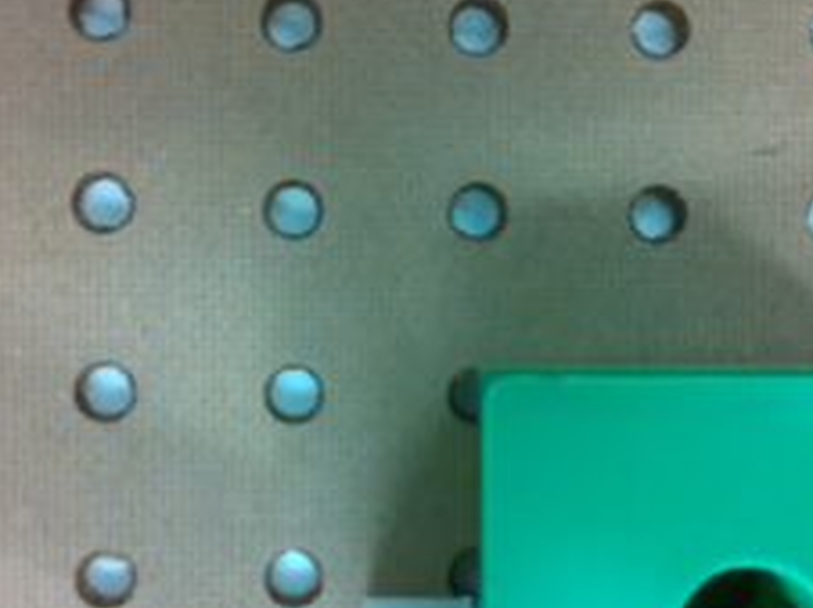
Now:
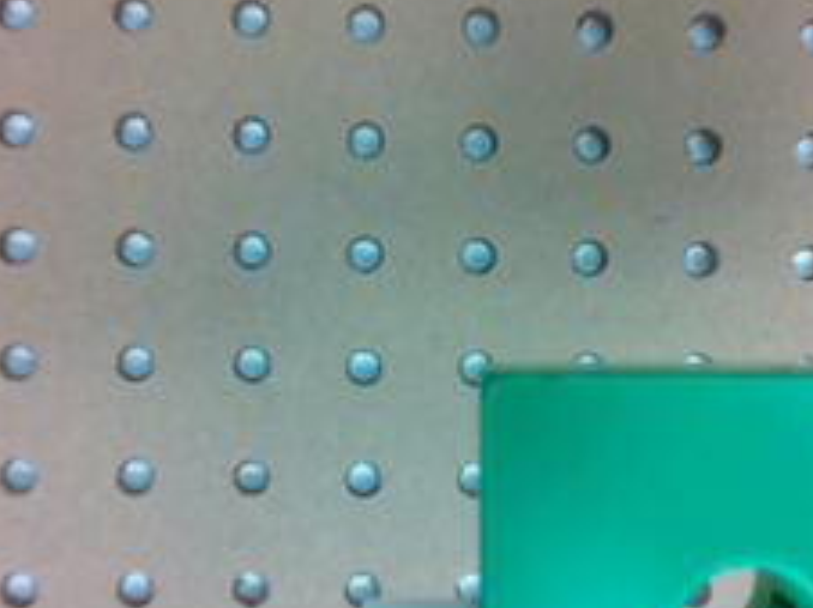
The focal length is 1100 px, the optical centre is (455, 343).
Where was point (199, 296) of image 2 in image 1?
[15, 280]
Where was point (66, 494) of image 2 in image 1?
out of view
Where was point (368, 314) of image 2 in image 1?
[300, 308]
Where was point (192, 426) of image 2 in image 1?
[7, 496]
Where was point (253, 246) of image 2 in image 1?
[106, 196]
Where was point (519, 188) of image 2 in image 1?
[545, 101]
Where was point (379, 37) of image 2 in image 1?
out of view
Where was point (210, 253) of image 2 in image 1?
[32, 208]
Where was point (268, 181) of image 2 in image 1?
[128, 88]
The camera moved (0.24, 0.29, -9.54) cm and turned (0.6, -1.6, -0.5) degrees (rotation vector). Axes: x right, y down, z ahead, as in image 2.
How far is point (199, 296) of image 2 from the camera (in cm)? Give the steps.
Match in image 1: (15, 280)
Lens distortion: small
Without the rotation = (15, 280) rotated by (-0.6, 1.6, 0.5) degrees = (51, 289)
Disparity in x = 51 - 199 = -148 px
Pixels from centre = 51 - 455 = -404 px
Depth = (focal length * move right - pixels from centre * move ahead) / disparity = (1100 * 0.24 - (-404) * (-9.54)) / (-148) = (264 - 3854.16) / (-148) = -3590.16 / (-148) = 24.3 cm
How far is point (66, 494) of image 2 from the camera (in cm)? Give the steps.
Match in image 1: out of view, so can't triangulate
Depth by eye ~ 24.5 cm
